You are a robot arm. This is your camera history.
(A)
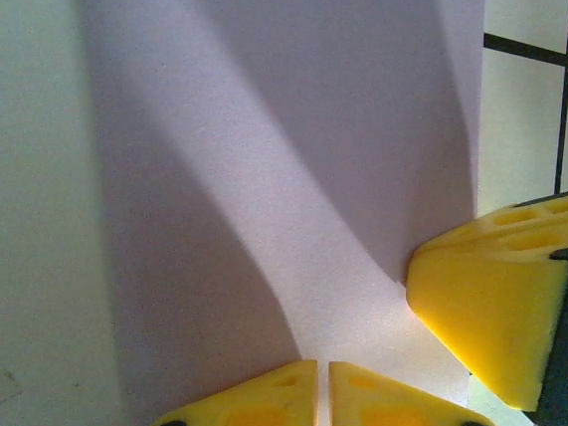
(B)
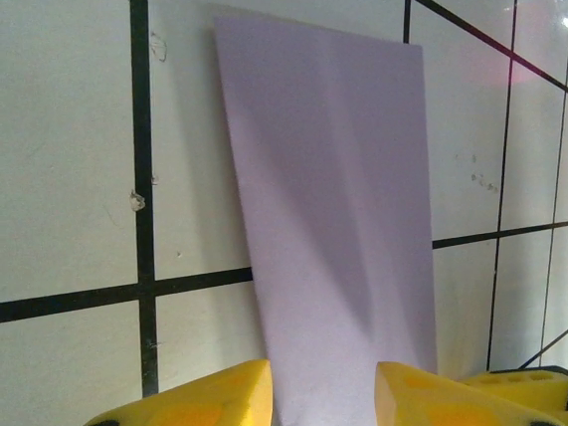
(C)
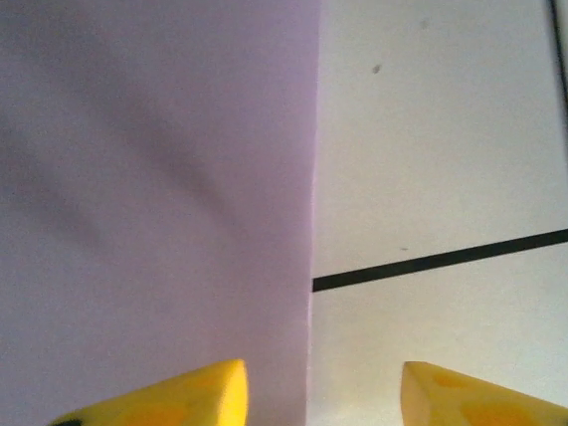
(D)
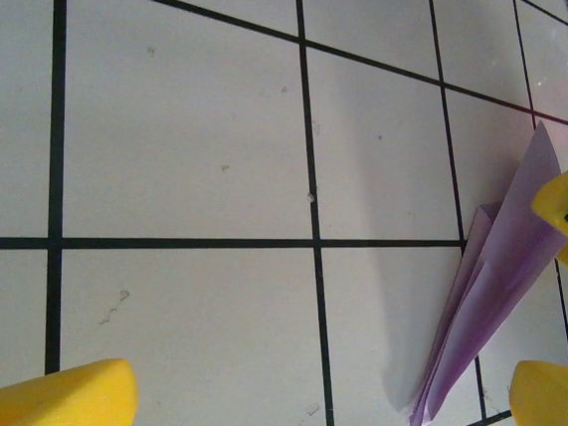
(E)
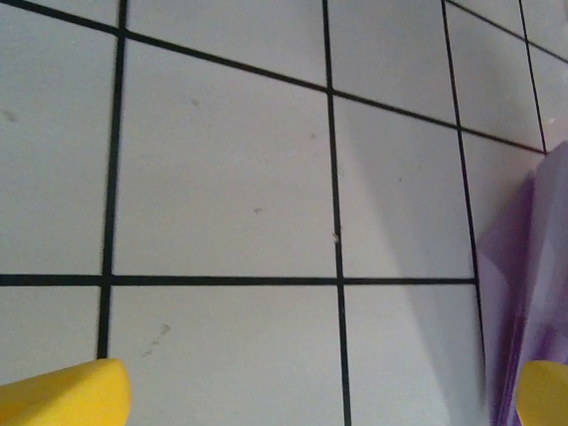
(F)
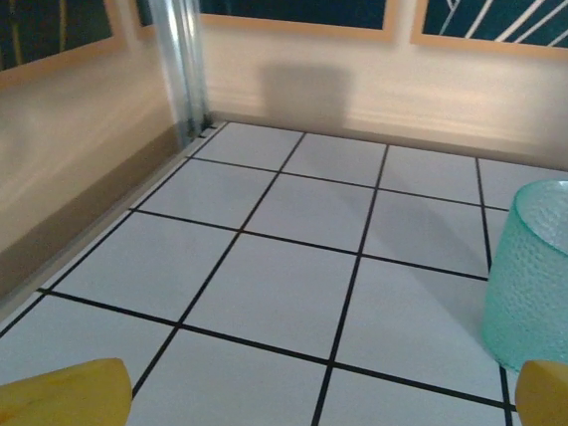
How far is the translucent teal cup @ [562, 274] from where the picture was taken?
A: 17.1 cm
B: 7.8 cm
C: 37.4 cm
A
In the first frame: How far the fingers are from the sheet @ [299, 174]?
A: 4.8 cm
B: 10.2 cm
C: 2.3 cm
A
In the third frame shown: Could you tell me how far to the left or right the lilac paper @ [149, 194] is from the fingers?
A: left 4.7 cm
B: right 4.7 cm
A
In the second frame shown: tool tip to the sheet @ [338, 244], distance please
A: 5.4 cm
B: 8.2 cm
A
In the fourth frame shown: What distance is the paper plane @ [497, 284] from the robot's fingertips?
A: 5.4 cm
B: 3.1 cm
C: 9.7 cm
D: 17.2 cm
D
